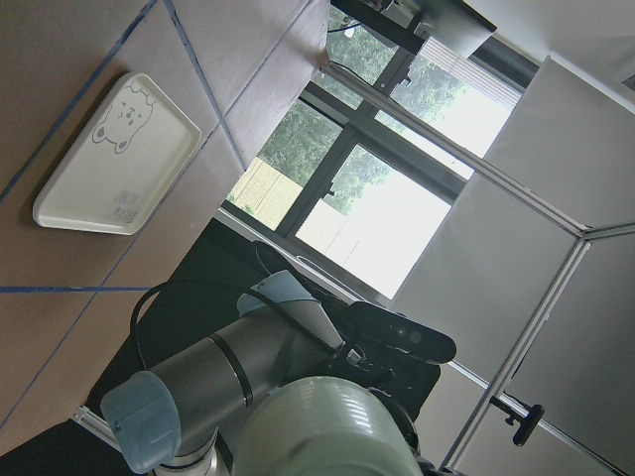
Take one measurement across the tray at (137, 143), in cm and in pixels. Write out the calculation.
True size ≈ 22.4 cm
Opposite edges: (76, 229), (168, 99)
Size in pixels = √((168 - 76)² + (229 - 99)²) = 159 px
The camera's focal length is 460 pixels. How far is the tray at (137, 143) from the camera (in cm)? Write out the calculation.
Distance from the camera = focal length · true size / size in pixels = 460 · 22.4 / 159 = 64.8 cm
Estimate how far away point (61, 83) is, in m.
0.456
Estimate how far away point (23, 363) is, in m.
0.759
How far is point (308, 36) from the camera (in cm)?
108.9
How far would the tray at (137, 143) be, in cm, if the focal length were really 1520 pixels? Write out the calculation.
Distance from the camera = focal length · true size / size in pixels = 1520 · 22.4 / 159 = 214.1 cm
